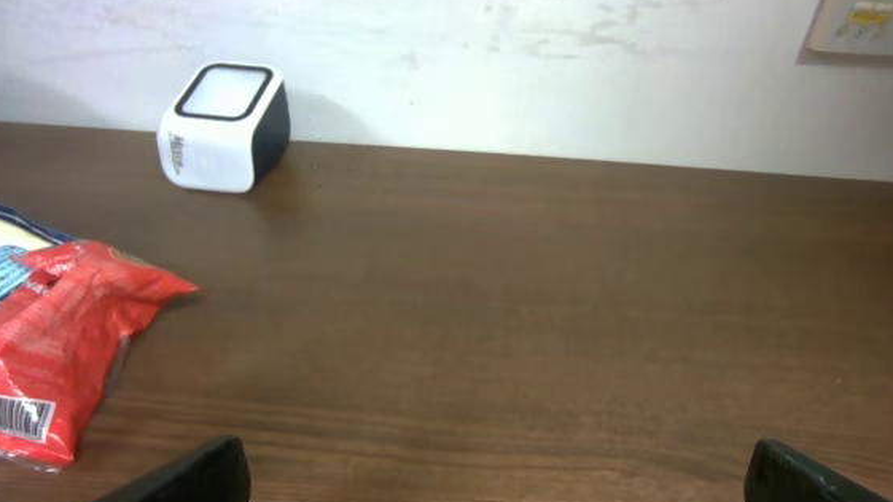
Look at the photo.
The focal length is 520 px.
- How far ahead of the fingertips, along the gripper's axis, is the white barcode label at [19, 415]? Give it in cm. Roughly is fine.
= 13
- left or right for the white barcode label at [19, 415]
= left
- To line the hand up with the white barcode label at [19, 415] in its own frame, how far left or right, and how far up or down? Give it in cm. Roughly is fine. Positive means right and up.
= -23, -9
